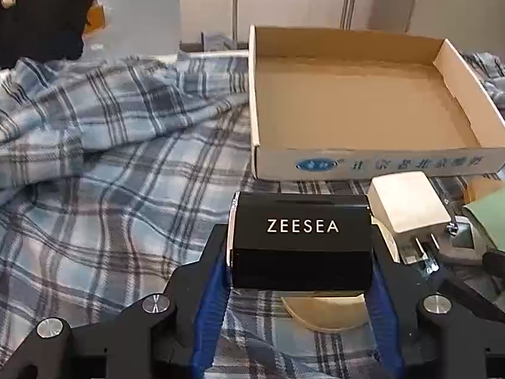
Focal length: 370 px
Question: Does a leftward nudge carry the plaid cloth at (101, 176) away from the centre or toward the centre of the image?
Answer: away from the centre

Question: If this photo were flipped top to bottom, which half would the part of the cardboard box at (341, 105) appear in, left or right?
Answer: right

